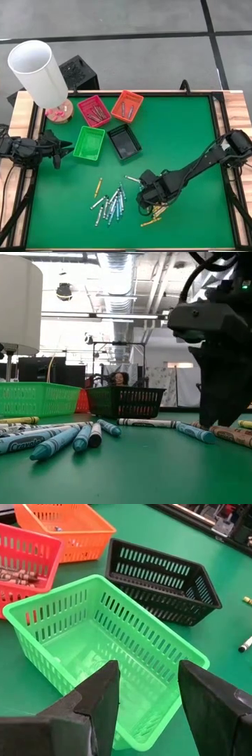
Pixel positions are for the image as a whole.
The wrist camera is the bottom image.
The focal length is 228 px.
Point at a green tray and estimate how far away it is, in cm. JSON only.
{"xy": [112, 645], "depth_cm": 26.3}
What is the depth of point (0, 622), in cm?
24.0
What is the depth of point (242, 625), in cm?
38.5
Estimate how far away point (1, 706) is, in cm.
18.4
